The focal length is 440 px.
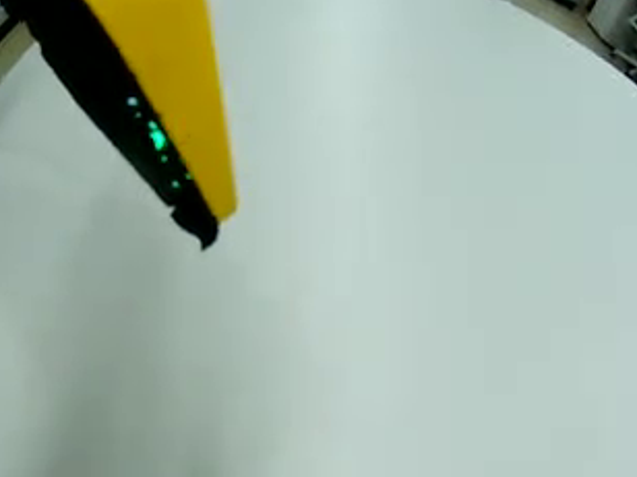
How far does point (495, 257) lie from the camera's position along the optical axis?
0.728 ft

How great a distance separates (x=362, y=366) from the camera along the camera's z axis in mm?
171

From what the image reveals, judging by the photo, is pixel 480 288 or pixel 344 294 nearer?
pixel 344 294

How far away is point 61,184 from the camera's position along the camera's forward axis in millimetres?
188

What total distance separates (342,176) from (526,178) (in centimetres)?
13.6

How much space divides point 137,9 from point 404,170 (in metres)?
0.205

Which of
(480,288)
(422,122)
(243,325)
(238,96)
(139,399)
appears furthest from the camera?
(422,122)

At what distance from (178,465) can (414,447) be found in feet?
0.306

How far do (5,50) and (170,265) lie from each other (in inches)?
76.54

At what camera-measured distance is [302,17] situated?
31.8 centimetres

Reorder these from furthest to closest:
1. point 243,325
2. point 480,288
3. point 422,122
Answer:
point 422,122, point 480,288, point 243,325

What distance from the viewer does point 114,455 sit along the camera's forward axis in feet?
0.422

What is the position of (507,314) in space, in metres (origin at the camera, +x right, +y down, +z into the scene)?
(0.097, 0.032, 0.204)

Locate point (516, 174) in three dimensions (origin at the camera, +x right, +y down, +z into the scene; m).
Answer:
(0.132, -0.048, 0.267)

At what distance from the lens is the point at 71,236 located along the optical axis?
173mm

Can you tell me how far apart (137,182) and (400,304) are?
0.134 meters

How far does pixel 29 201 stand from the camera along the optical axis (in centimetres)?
17.9

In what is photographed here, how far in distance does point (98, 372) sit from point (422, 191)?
0.183 meters

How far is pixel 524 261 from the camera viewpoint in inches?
8.94

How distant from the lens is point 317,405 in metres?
0.158

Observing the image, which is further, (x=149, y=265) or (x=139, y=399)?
(x=149, y=265)

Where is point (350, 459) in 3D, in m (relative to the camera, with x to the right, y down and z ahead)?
(0.016, 0.081, 0.149)

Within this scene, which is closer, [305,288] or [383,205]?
[305,288]
